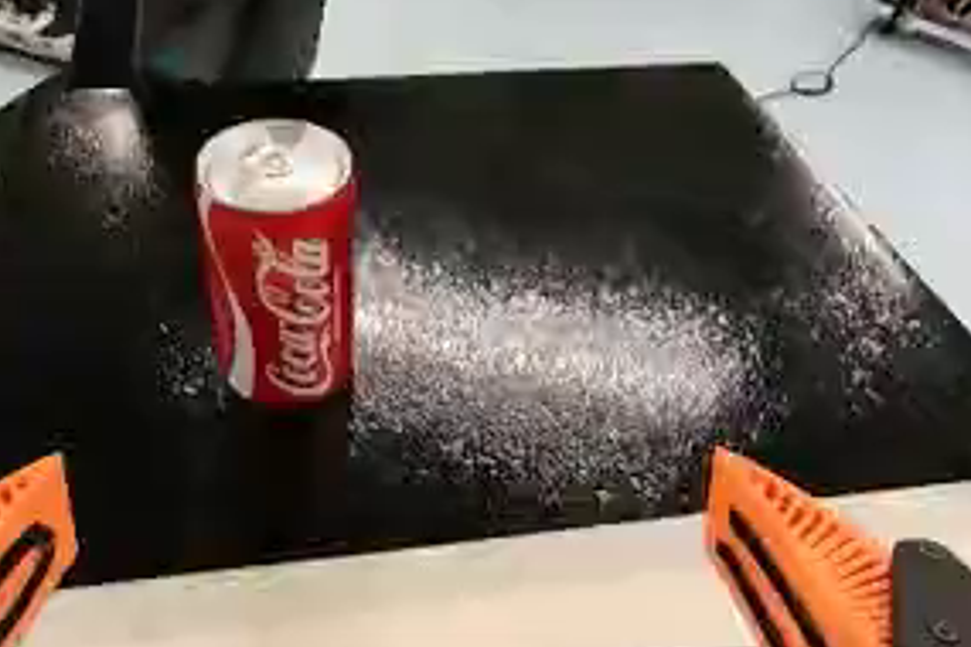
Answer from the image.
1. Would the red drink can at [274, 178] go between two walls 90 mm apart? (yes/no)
yes
